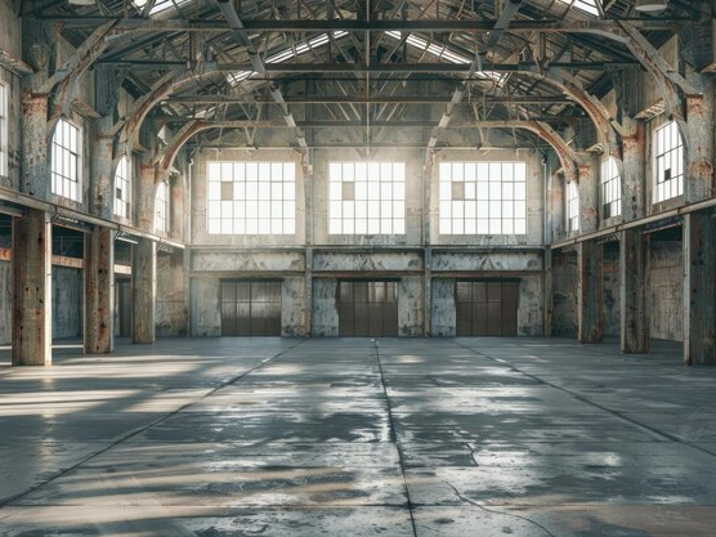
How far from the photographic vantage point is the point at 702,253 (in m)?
20.3

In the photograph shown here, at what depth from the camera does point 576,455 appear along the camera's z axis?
26.2ft

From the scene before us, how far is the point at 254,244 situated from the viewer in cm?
3696

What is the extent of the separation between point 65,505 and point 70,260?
75.4ft

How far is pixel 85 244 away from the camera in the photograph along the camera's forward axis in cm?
2392

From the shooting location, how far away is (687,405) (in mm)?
11971

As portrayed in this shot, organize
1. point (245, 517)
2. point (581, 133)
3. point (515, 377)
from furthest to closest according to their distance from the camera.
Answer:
1. point (581, 133)
2. point (515, 377)
3. point (245, 517)

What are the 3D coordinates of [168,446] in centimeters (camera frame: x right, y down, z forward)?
(-195, 182, 848)

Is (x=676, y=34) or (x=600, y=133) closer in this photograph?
(x=676, y=34)

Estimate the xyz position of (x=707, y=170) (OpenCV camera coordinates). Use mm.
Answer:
(8835, -2473, 20717)

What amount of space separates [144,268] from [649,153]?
706 inches

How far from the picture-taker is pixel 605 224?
3187 centimetres

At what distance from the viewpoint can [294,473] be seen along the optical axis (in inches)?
283

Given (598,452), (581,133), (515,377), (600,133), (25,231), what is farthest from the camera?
(581,133)

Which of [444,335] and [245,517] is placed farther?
[444,335]

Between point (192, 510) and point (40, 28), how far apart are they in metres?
18.5

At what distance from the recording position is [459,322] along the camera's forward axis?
3745 centimetres

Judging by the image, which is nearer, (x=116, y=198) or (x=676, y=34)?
(x=676, y=34)

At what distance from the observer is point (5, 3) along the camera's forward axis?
2025 cm

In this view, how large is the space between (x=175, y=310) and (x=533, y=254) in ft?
53.4

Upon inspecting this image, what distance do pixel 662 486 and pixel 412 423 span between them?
12.8 ft

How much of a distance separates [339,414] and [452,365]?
9.30 metres

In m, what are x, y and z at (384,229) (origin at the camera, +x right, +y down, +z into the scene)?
(1.20, -1.75, 37.24)
